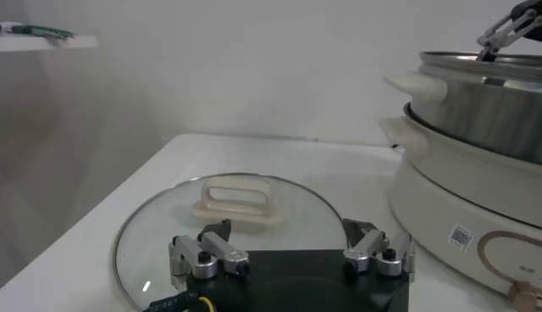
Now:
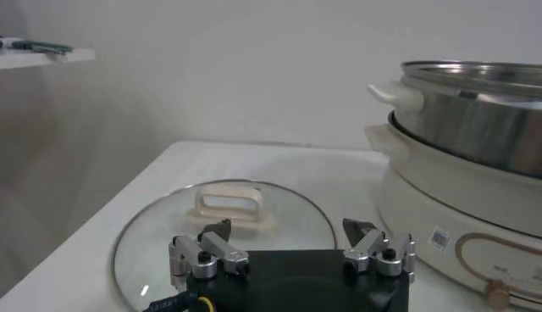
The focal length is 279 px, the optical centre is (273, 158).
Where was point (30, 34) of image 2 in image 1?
[30, 20]
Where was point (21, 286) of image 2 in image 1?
[19, 279]
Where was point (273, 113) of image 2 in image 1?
[280, 106]
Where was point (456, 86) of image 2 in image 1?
[482, 72]
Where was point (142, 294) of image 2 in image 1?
[144, 290]
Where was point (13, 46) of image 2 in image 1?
[13, 30]
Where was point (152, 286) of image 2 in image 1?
[154, 282]
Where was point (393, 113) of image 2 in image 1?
[409, 105]
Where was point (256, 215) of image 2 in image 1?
[265, 209]
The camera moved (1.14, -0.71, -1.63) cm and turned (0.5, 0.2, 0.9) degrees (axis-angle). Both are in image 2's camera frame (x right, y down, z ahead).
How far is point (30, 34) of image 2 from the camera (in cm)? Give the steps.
Same point in image 1: (30, 20)
Lens distortion: small
Corrected for the turn = (30, 20) rotated by (-0.5, -0.2, -0.9) degrees = (27, 26)
Shift in y = 26 - 34 = -8 px, too small to triangulate
Depth ≈ 60.1 cm
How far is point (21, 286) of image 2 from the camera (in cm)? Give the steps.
Same point in image 1: (19, 279)
Lens distortion: small
Corrected for the turn = (19, 279) rotated by (-0.5, -0.2, -0.9) degrees = (18, 286)
Shift in x = 18 - 21 = -3 px, too small to triangulate
Depth ≈ 29.4 cm
